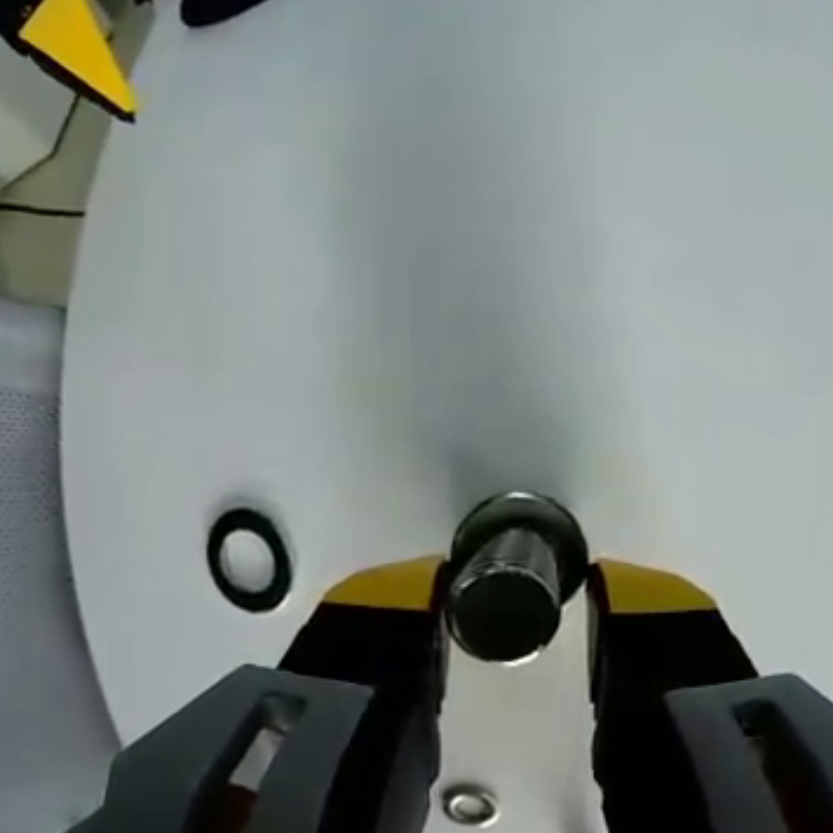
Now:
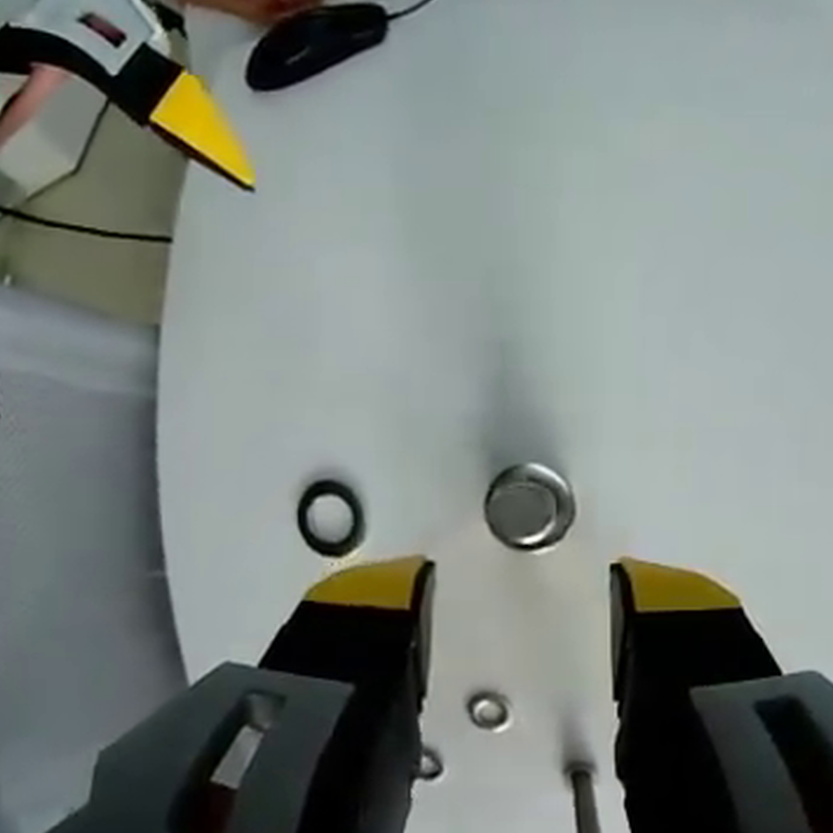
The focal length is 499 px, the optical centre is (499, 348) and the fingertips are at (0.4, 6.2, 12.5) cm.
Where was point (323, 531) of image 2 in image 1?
[239, 577]
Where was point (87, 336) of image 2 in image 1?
out of view
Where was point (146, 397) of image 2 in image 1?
[52, 395]
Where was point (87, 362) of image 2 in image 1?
out of view
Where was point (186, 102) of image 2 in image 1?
[63, 15]
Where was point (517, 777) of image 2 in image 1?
out of view
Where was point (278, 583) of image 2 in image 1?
[195, 636]
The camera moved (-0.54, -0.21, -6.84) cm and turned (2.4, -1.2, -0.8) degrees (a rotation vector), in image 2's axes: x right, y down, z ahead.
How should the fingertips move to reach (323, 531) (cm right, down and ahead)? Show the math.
In image 1: (239, 577)
Lens distortion: too large to triangulate
Depth by eye ≈ 21.0 cm
Right of the camera ≈ -8.2 cm
Down from the camera ≈ 8.5 cm
From the fingertips = (right, down, depth) - fingertips = (-8.2, 8.5, 21.0) - (0.4, 6.2, 12.5) = (-8.6, 2.3, 8.5) cm
Would the fingertips close on that exact spot? no
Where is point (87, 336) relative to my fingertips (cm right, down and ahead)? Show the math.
In image 1: out of view, so can't triangulate
Depth by eye ≈ 21.4 cm
Right of the camera ≈ -23.6 cm
Down from the camera ≈ -0.7 cm
From the fingertips = (right, down, depth) - fingertips = (-23.6, -0.7, 21.4) - (0.4, 6.2, 12.5) = (-24.0, -6.9, 8.9) cm
Would the fingertips close on that exact spot? no
